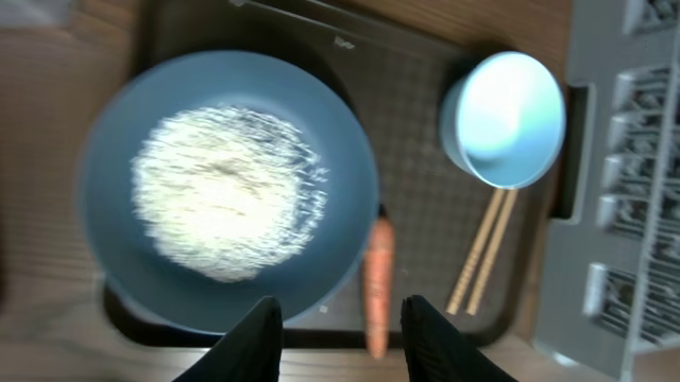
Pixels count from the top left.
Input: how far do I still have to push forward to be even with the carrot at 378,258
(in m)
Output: 0.181 meters
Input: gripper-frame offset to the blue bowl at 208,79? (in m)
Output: 0.099 meters left, then 0.035 meters up, then 0.194 meters forward
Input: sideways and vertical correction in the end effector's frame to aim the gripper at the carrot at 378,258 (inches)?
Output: 1.3 inches right, then 4.6 inches down
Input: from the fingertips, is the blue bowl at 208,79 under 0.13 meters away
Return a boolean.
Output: False
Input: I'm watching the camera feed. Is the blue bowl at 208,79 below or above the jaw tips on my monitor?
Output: Above
